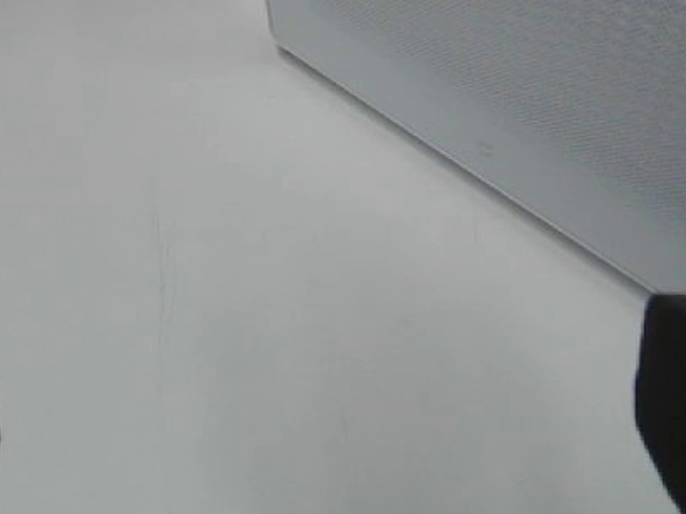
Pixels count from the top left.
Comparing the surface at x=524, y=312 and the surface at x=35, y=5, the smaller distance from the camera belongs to the surface at x=524, y=312.
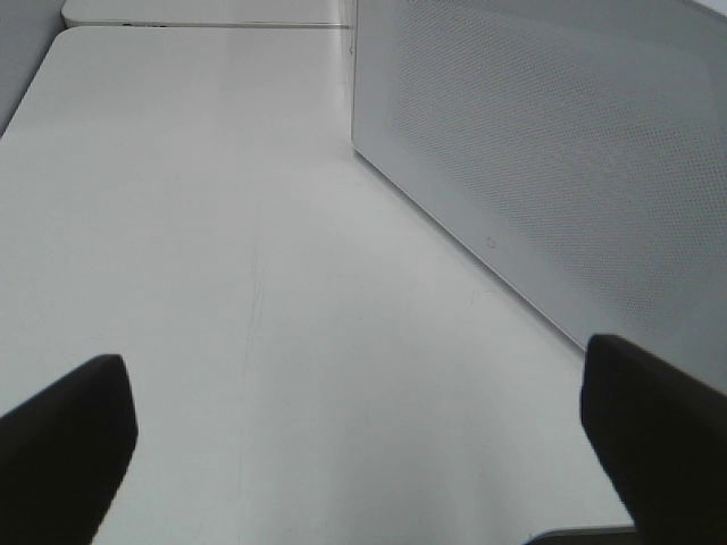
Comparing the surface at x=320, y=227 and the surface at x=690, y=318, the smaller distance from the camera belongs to the surface at x=690, y=318.
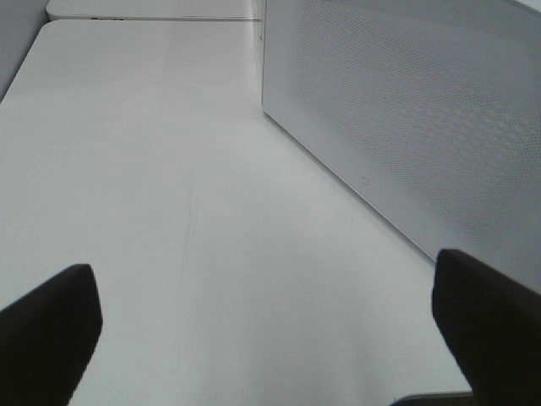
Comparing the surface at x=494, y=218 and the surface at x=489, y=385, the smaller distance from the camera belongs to the surface at x=489, y=385.
